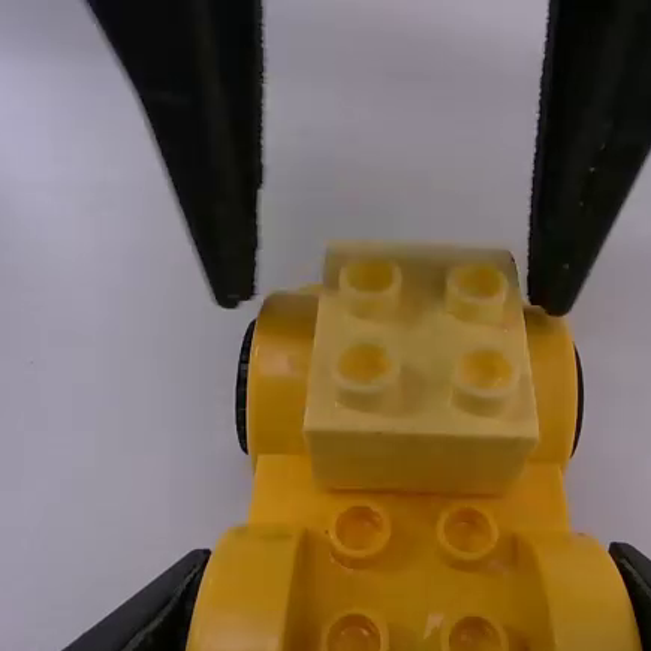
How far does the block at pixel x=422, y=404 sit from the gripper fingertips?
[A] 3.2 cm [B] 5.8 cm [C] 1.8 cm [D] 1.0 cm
A
